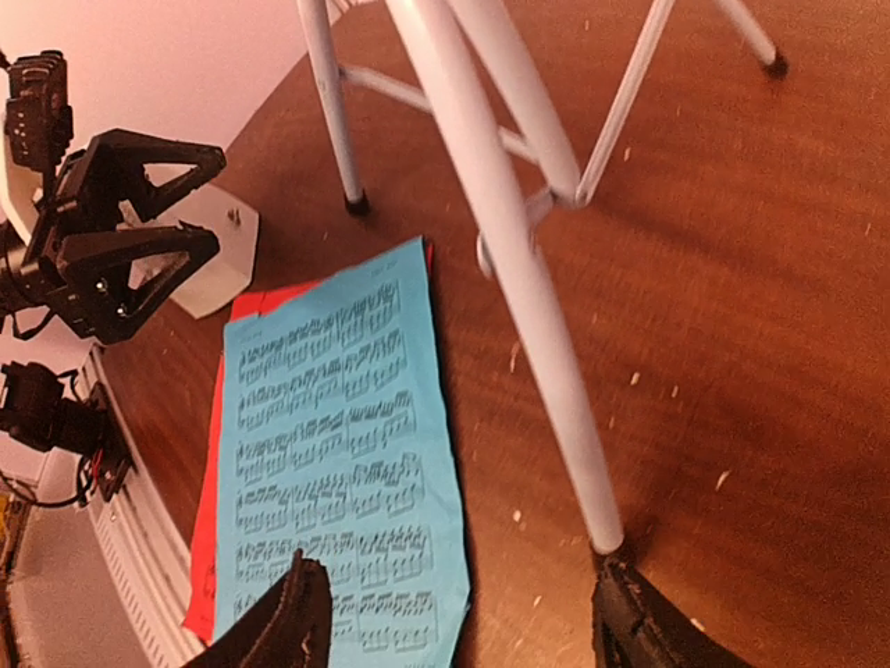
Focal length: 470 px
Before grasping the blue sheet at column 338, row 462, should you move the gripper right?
No.
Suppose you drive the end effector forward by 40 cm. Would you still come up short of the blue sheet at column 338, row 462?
No.
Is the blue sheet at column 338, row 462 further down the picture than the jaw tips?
No.
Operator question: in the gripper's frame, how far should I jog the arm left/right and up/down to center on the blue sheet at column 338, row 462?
7.4 cm left; 10.4 cm down.
